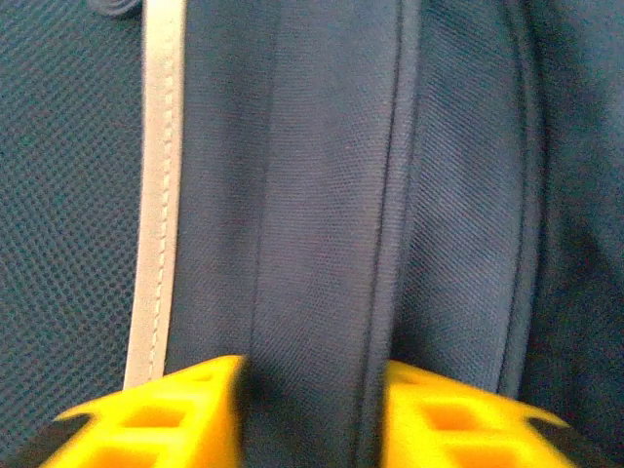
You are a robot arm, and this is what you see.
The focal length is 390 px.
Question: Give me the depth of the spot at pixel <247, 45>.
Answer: It's roughly 9.4 cm from the lens.

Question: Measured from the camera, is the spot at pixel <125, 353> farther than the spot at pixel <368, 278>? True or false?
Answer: True.

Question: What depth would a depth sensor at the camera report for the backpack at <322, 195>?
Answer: It's roughly 8.2 cm from the lens.

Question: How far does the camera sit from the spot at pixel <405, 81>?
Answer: The camera is 7.0 cm from the spot at pixel <405, 81>.

